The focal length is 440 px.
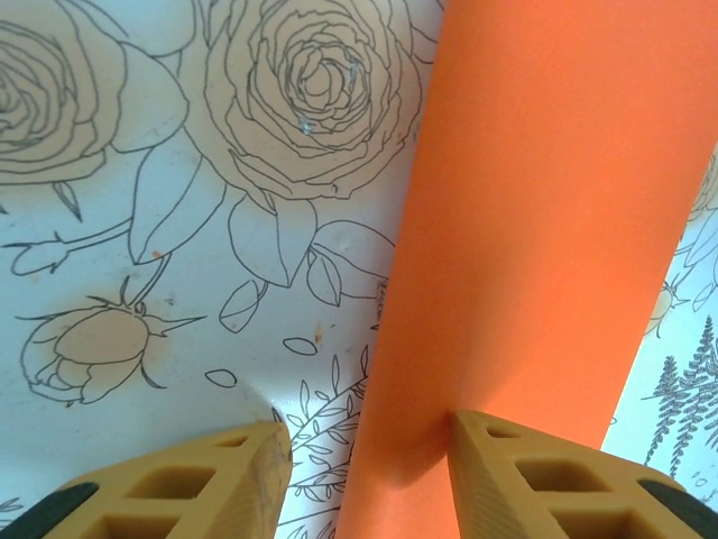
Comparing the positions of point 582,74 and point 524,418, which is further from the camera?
point 524,418

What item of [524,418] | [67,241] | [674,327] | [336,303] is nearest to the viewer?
[67,241]

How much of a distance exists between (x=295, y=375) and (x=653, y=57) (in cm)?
9.8

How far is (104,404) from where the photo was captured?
7.5cm

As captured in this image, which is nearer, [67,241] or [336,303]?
[67,241]

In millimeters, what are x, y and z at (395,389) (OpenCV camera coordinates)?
(8, 24, 89)

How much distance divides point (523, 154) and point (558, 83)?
0.047 feet

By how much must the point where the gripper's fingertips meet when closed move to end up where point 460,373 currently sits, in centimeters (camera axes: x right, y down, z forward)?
(2.1, -1.3, 0.0)

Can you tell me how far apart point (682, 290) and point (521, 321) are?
7.2 centimetres

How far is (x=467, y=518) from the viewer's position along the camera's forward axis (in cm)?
8.1

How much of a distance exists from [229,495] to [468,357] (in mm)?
54

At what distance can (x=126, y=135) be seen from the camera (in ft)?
0.21

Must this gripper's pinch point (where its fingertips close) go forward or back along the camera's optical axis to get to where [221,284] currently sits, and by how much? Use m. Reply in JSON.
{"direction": "back", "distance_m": 0.018}

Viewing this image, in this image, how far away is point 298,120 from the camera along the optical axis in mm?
72

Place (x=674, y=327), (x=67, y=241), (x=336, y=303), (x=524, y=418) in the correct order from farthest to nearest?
1. (x=674, y=327)
2. (x=524, y=418)
3. (x=336, y=303)
4. (x=67, y=241)

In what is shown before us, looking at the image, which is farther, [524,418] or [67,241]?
[524,418]

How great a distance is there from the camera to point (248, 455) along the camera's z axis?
0.07m

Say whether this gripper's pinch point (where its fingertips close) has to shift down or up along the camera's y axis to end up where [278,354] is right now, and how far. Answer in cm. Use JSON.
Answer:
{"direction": "up", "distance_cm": 1.9}

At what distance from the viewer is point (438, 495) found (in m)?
0.11

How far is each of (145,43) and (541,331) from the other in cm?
9.4

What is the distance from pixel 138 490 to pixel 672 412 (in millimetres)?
171

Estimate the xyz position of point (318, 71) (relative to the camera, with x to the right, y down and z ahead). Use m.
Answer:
(-0.006, -0.032, 0.070)

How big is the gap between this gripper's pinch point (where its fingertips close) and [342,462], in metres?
0.01

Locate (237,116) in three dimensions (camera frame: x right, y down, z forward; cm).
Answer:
(-1.8, -2.4, 6.8)

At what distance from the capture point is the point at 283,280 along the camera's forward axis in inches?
3.15

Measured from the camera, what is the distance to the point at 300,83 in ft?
0.23

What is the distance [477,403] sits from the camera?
10.0cm
